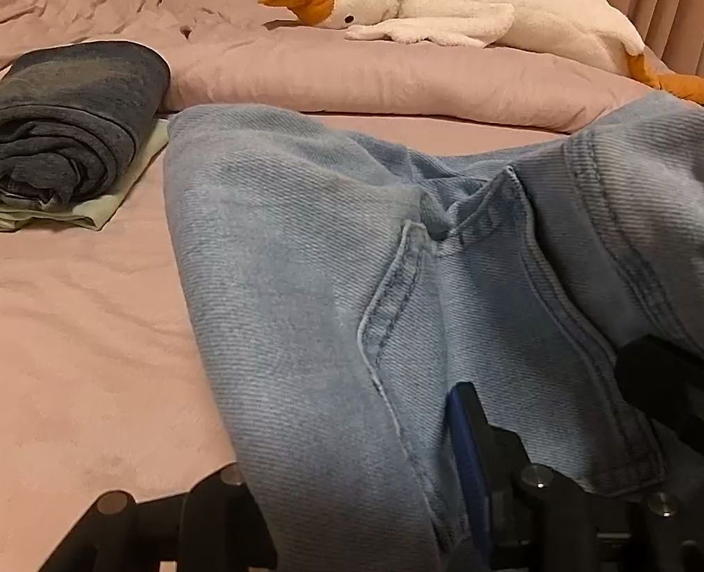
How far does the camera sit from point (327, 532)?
72 millimetres

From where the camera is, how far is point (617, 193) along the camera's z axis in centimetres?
8.1

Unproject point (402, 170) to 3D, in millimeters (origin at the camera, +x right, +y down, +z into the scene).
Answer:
(17, -40, 142)

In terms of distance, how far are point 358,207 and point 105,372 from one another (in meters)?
0.20

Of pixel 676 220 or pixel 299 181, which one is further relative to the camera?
pixel 299 181

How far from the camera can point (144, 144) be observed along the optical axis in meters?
0.38

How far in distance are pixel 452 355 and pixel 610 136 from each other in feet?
0.24

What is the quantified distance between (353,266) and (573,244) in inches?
2.26

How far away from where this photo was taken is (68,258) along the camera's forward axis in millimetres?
290

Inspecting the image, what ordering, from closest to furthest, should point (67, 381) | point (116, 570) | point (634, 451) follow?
point (116, 570), point (634, 451), point (67, 381)

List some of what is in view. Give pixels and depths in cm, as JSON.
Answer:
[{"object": "white goose plush", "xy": [465, 0], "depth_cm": 57.8}, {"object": "rolled duvet", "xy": [395, 76], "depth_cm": 46.2}]

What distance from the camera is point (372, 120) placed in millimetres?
478

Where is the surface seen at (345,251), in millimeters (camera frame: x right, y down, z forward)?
(-2, -9, 110)

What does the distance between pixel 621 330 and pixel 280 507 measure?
9.1 centimetres

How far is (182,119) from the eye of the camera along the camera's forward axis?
123mm

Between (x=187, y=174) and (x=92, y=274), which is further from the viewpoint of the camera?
(x=92, y=274)

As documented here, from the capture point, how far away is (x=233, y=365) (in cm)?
8.1

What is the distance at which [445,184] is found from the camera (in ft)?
0.47
